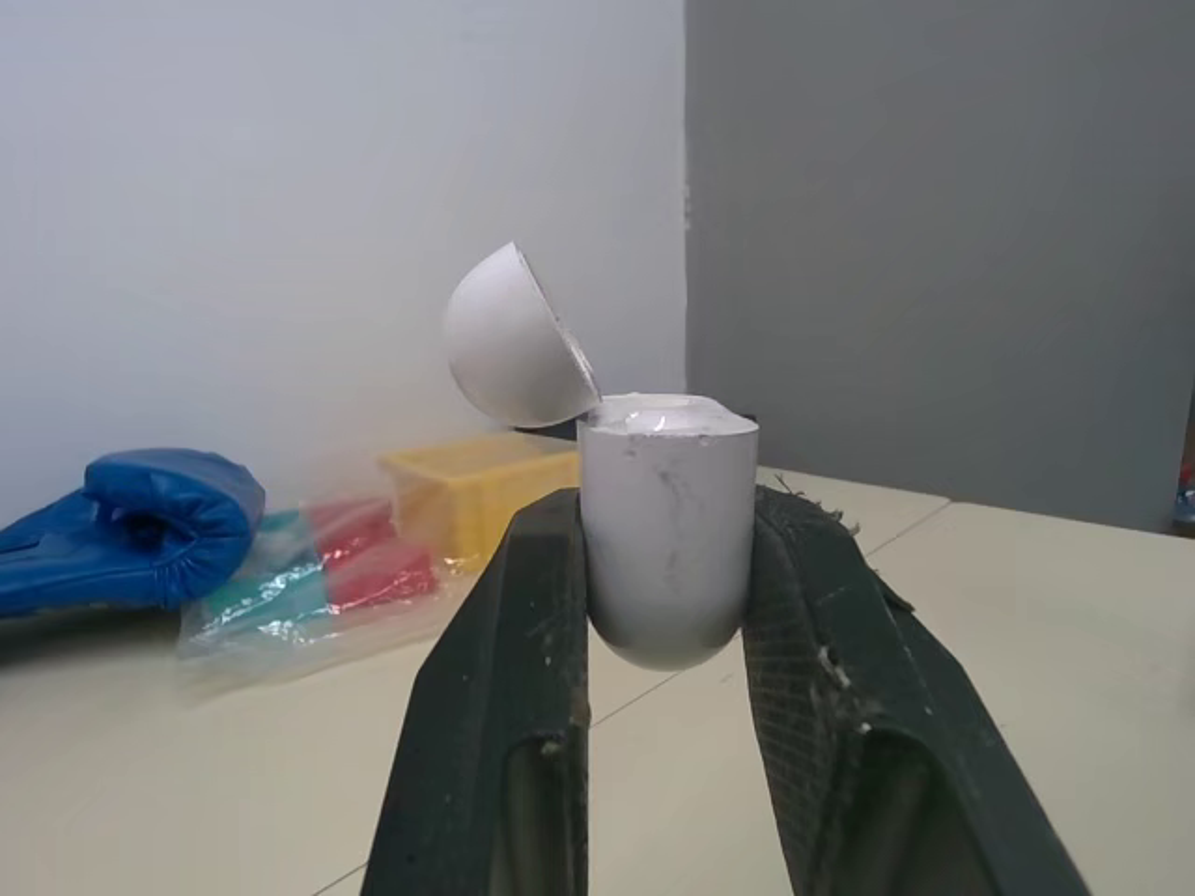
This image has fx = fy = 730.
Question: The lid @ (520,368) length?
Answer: About 0.019 m

